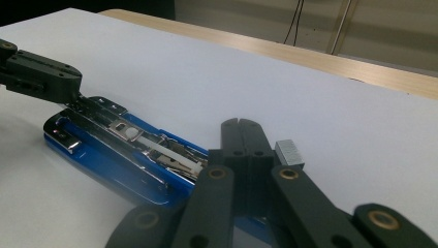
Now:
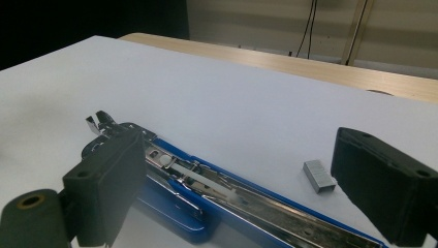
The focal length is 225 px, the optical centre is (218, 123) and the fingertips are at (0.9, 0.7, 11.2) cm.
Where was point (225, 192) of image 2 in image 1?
[191, 165]
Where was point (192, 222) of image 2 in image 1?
[157, 197]
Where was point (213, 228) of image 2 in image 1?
[178, 203]
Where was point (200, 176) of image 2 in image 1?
[167, 149]
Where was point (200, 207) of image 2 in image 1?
[166, 181]
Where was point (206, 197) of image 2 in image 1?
[170, 170]
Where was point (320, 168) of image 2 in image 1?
[292, 148]
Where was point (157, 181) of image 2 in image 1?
[122, 154]
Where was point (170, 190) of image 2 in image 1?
[136, 164]
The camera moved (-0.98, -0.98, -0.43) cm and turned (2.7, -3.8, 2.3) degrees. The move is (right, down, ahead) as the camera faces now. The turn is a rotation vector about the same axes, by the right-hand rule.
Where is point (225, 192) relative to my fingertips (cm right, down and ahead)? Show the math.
Same point in image 1: (191, 165)
Lens distortion: small
Corrected for the turn = (191, 165) rotated by (-2.7, 3.8, -2.3) degrees = (208, 177)
Shift in x = 208 − 225 = -17 px
Pixels from centre = 208 − 218 = -10 px
Depth = (focal length × move right − pixels from centre × move ahead) ÷ shift = (225 × (-0.98) − (-10) × (-0.43)) ÷ (-17) = (-220.5 − 4.3) ÷ (-17) = -224.8 ÷ (-17) = 13.2 cm
Right of the camera = (x − centre x) × depth ÷ focal length = (225 − 218) × 13.2 ÷ 225 = 0.4 cm
Down from the camera = (y − centre y) × depth ÷ focal length = (192 − 123) × 13.2 ÷ 225 = 4.0 cm
Offset = (right, down, depth) − fingertips = (0.4, 4.0, 13.2) − (0.9, 0.7, 11.2) = (-0.5, 3.3, 2.0) cm
Between the fingers? no
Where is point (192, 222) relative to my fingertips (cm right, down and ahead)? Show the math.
Same point in image 1: (157, 197)
Lens distortion: small
Corrected for the turn = (157, 197) rotated by (-2.7, 3.8, -2.3) degrees = (175, 210)
Shift in x = 175 − 192 = -17 px
Pixels from centre = 175 − 218 = -43 px
Depth = (focal length × move right − pixels from centre × move ahead) ÷ shift = (225 × (-0.98) − (-43) × (-0.43)) ÷ (-17) = (-220.5 − 18.49) ÷ (-17) = -238.99 ÷ (-17) = 14.1 cm
Right of the camera = (x − centre x) × depth ÷ focal length = (192 − 218) × 14.1 ÷ 225 = -1.6 cm
Down from the camera = (y − centre y) × depth ÷ focal length = (222 − 123) × 14.1 ÷ 225 = 6.2 cm
Offset = (right, down, depth) − fingertips = (-1.6, 6.2, 14.1) − (0.9, 0.7, 11.2) = (-2.5, 5.5, 2.9) cm
Between the fingers? no
